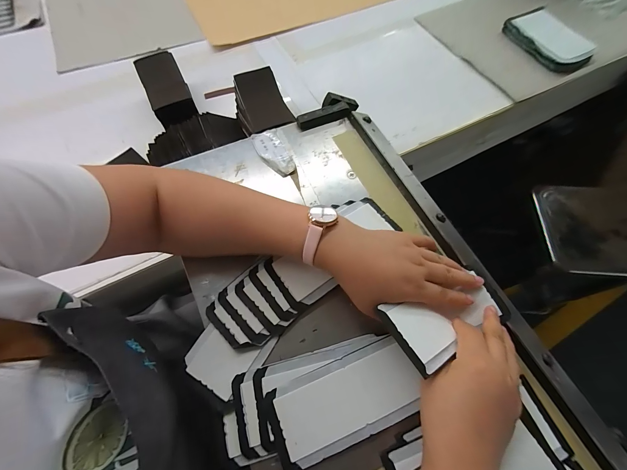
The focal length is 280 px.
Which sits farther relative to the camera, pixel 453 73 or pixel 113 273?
pixel 453 73

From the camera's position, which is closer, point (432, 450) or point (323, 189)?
point (432, 450)

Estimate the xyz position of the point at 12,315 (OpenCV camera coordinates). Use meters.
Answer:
(-0.190, 0.051, 0.175)

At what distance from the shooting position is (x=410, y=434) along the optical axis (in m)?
0.256

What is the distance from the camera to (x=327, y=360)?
0.276 m

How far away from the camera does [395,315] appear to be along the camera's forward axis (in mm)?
262

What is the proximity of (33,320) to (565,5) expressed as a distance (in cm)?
130.9

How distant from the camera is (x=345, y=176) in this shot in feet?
1.238

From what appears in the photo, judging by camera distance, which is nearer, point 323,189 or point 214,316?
point 214,316

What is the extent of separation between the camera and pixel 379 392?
26.8cm

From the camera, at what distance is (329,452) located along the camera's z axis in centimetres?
24.8

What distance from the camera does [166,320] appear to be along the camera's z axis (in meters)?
0.402

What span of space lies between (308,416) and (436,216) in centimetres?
26.7

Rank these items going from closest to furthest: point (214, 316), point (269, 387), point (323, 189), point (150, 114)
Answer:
point (269, 387) < point (214, 316) < point (323, 189) < point (150, 114)

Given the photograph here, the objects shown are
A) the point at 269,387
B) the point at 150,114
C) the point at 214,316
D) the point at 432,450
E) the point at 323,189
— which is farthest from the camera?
the point at 150,114

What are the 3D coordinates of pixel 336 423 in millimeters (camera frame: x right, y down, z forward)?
(21, 173, 254)

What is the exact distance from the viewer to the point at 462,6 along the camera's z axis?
758mm

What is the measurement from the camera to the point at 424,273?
10.76 inches

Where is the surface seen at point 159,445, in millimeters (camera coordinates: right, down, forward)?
(-107, 147, 193)

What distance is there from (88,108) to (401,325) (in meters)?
0.774

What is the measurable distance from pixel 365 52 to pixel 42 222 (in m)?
0.745

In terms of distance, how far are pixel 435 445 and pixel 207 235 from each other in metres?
0.272

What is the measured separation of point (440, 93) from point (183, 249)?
66.2cm
